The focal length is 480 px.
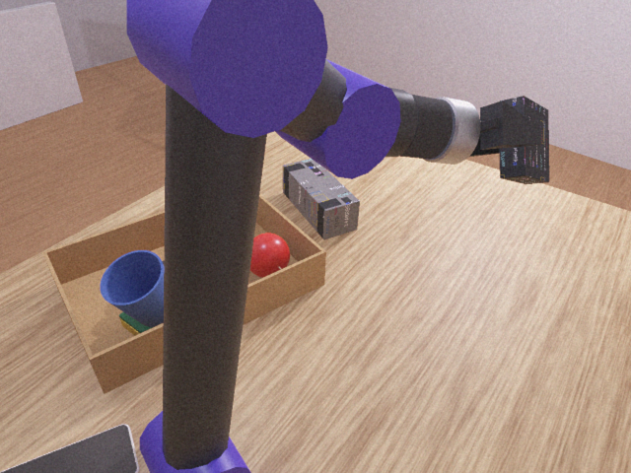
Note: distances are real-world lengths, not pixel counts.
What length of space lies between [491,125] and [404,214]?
56.4 centimetres

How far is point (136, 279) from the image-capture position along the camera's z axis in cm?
71.8

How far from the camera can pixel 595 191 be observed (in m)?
2.44

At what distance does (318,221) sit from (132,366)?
1.409 ft

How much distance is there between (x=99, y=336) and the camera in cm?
72.9

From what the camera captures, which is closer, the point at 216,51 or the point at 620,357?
the point at 216,51

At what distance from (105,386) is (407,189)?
0.73 metres

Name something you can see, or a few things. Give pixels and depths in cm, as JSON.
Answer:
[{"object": "box", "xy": [320, 198], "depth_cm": 92.4}, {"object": "cup", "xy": [135, 284], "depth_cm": 72.0}]

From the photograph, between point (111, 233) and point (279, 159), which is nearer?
point (111, 233)

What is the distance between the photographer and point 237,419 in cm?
63.1

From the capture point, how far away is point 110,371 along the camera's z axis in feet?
2.10

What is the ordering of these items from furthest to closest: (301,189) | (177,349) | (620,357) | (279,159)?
(279,159) > (301,189) > (620,357) > (177,349)

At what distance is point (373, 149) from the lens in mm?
405

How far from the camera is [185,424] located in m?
0.40

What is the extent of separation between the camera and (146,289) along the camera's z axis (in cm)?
73.6

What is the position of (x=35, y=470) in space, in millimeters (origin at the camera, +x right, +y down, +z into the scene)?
(-331, 276, 562)

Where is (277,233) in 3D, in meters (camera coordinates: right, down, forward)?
(-0.072, -0.007, 0.907)

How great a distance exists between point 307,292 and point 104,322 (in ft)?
1.08
